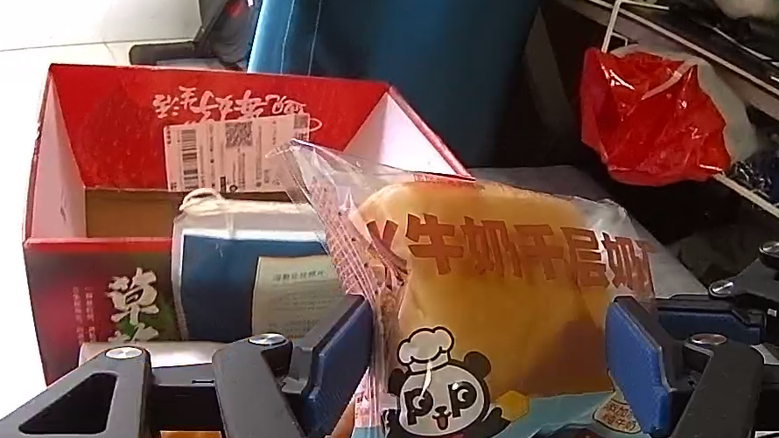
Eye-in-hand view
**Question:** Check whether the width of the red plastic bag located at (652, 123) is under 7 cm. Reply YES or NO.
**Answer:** NO

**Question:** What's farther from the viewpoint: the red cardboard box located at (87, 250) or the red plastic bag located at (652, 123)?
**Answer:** The red plastic bag, it's more distant.

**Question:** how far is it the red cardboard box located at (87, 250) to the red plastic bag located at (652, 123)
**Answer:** I'd say 51 cm.

